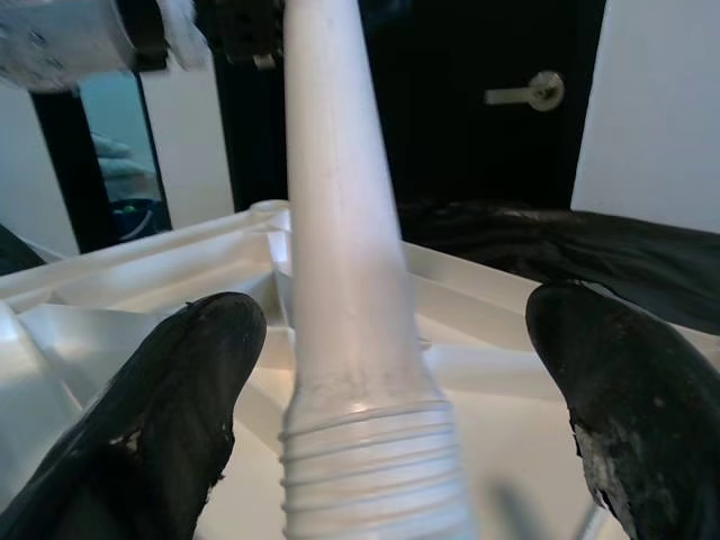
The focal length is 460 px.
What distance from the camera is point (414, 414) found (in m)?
0.089

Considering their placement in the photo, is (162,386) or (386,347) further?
(386,347)

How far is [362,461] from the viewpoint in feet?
0.273

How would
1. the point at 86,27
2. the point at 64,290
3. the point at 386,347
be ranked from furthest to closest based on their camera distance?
the point at 64,290, the point at 86,27, the point at 386,347

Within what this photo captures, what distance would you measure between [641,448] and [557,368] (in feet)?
0.080

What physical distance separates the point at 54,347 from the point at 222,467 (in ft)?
0.981

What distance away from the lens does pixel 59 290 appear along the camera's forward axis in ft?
1.235

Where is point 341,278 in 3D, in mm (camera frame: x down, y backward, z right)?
(4, -109, -4)

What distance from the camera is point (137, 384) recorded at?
6.4 cm

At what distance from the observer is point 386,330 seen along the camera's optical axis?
10.4cm

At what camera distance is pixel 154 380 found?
2.52 inches

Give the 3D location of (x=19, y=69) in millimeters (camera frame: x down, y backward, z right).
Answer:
(-81, -190, -142)

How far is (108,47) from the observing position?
188 millimetres

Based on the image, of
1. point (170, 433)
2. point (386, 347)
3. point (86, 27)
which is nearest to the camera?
point (170, 433)

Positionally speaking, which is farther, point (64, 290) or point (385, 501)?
point (64, 290)

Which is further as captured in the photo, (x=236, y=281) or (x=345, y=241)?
(x=236, y=281)

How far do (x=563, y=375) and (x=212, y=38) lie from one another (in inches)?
7.48

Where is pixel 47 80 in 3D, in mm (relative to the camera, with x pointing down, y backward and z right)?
(-77, -193, -133)

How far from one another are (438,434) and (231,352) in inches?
1.70

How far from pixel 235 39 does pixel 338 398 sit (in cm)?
16.8

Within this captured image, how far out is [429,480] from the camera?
0.084m

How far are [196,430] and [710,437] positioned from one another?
0.231 ft

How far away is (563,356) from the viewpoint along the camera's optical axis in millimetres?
86
